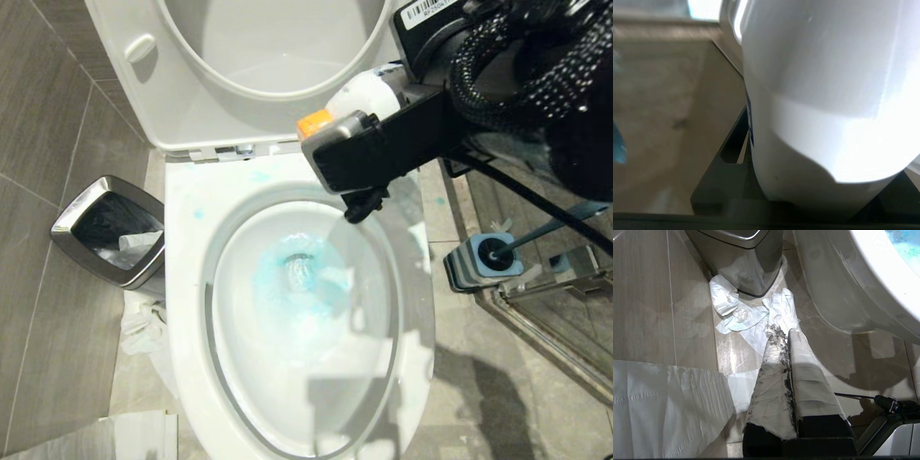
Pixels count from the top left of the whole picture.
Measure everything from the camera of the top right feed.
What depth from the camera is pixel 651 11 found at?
0.827 ft

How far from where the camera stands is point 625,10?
237 millimetres

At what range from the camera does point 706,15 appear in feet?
0.97

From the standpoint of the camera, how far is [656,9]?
252 millimetres

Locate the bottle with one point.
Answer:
[847, 96]
